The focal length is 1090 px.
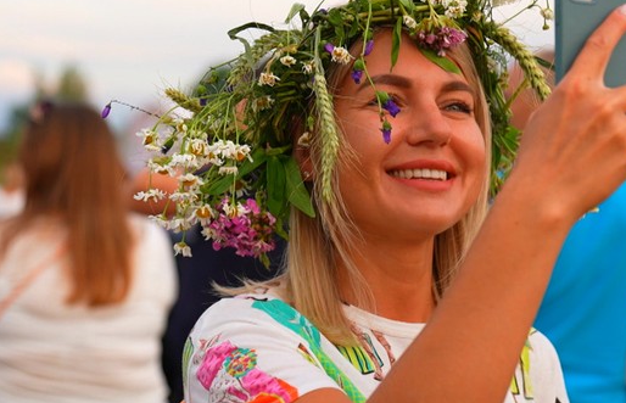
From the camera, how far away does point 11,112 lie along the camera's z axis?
49.1 metres

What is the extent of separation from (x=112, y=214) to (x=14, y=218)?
1.11ft

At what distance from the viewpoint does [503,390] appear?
1233 millimetres

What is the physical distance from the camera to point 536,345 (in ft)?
6.50

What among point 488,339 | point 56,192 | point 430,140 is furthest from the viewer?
point 56,192

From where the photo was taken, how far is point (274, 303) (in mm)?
1720

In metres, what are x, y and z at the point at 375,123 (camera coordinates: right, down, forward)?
(0.10, -0.13, 1.76)

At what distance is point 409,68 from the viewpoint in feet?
5.85

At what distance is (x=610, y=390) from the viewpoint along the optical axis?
153 inches

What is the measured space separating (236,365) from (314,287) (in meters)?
0.30

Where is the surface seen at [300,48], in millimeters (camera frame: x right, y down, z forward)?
(-21, -257, 1840)

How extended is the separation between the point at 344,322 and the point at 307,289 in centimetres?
8

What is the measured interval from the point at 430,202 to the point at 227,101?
0.39m

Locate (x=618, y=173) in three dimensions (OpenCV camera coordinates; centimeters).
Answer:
(35, -3, 124)

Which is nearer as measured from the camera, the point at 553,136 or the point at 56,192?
the point at 553,136

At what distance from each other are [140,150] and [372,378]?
56 cm

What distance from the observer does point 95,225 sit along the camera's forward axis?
3.67 metres

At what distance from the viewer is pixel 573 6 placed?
1.31 metres

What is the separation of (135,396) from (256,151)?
2.04 meters

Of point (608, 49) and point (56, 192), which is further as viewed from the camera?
point (56, 192)

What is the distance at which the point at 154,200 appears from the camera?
5.97 ft

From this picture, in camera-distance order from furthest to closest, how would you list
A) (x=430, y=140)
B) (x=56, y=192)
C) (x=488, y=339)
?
1. (x=56, y=192)
2. (x=430, y=140)
3. (x=488, y=339)

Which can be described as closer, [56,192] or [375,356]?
[375,356]
